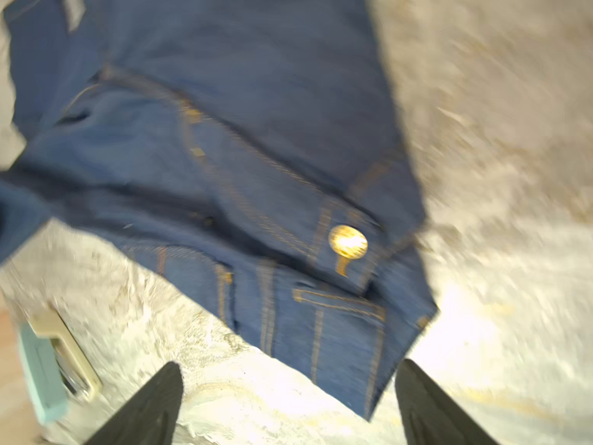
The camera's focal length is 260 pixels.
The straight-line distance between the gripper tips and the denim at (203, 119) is 19.8 centimetres.
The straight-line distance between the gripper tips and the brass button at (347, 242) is 10.2 centimetres.
